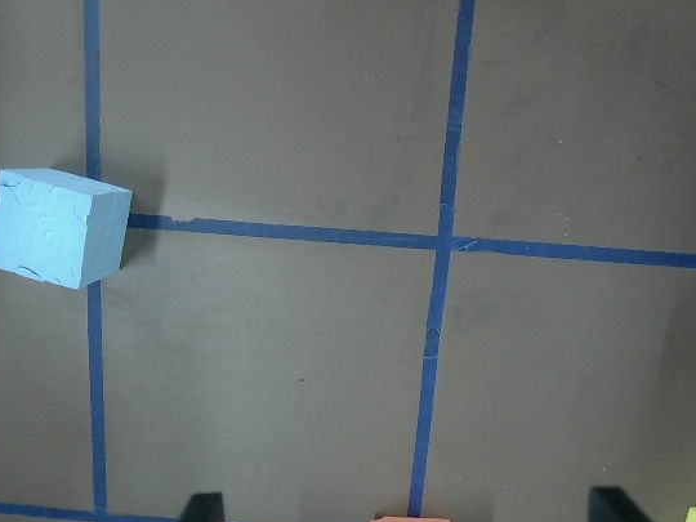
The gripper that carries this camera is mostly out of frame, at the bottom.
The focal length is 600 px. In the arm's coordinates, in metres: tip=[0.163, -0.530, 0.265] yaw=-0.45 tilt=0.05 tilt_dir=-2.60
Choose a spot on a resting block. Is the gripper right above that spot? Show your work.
Resting block: at (59, 223)
Going straight down, the gripper lands at: (389, 313)
Error right in the image ≈ -0.199 m
Error up in the image ≈ 0.071 m
Image right, in the arm's axes = (cos(yaw), sin(yaw)) = (cos(-0.45), sin(-0.45)) = (0.900, -0.435)
Image up, in the arm's axes = (-sin(yaw), cos(yaw)) = (0.435, 0.900)
Move = error right × image right + error up × image up = -0.199 × (0.900, -0.435) + 0.071 × (0.435, 0.900) = (-0.148, 0.150) m
Target = tip + move = (0.163, -0.530) + (-0.148, 0.150) = (0.015, -0.380) m
Distance to move = √((-0.148)² + 0.150²) = 0.211 m
Lined up (within 0.02 m)? 0.211 ≥ 0.02, so no
